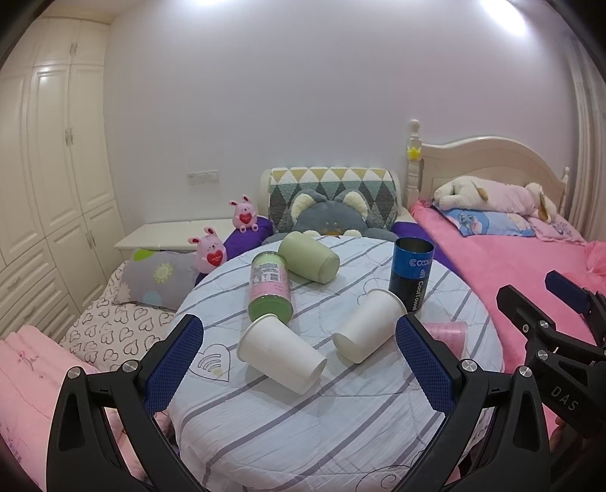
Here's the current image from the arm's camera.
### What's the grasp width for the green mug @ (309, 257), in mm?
Probably around 75 mm.

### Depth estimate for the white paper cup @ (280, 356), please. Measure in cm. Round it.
The camera is 23 cm from the white paper cup @ (280, 356).

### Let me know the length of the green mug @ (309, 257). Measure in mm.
Around 122 mm long.

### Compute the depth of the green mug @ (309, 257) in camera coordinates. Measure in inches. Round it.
The green mug @ (309, 257) sits about 17 in away.

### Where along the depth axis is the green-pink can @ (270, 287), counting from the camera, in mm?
329 mm.

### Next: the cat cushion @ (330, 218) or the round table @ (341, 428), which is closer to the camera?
The round table is the nearer one.

